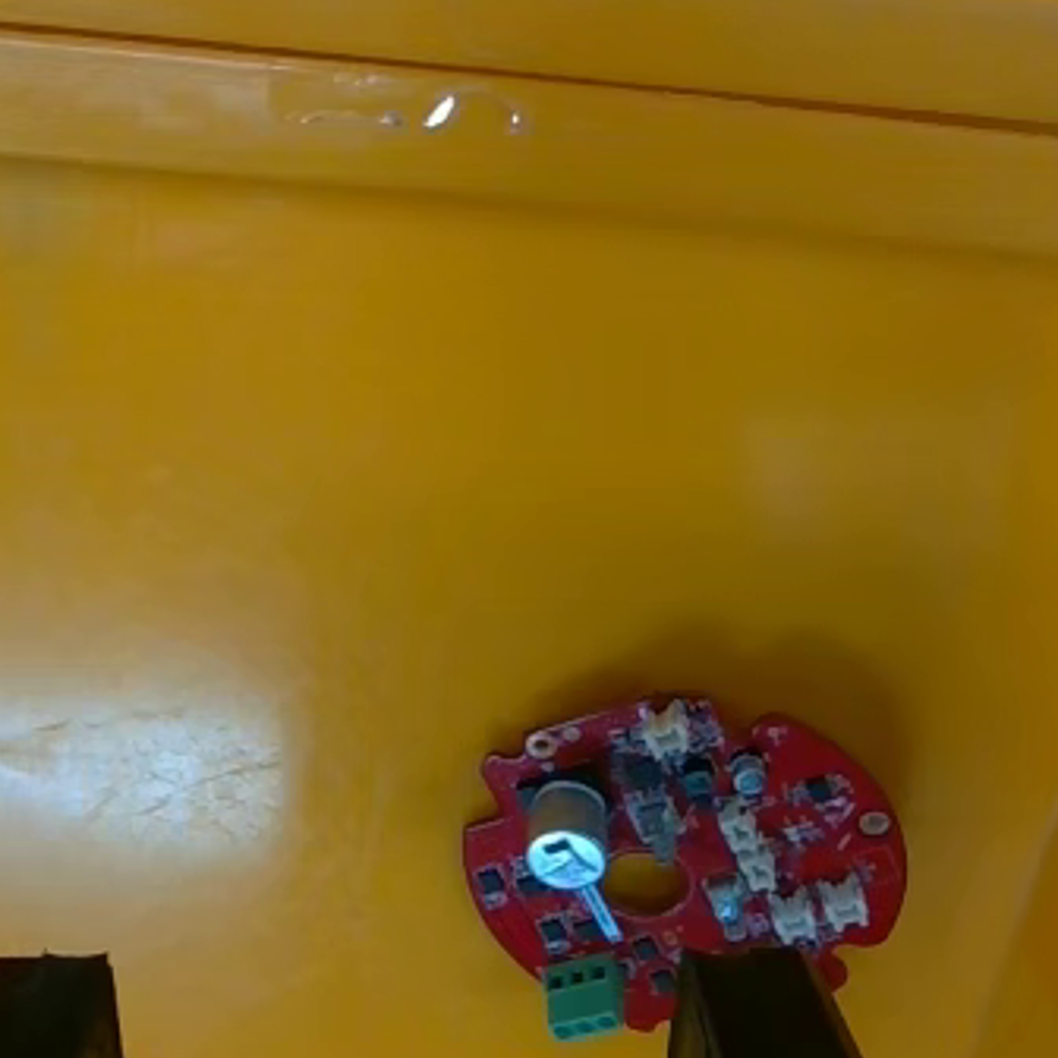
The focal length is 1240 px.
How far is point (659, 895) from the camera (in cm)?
27.1
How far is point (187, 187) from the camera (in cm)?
21.8
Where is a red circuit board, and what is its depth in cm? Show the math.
Position in the image: (836, 854)
Edges: (475, 903), (893, 809)
Size in the image = √((893 - 475)² + (903 - 809)²) = 428 px
Actual size ≈ 9.0 cm
Distance from the camera = focal length × actual size / size in the image = 1240 × 9.0 / 428 = 26.1 cm
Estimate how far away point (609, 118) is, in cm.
15.1
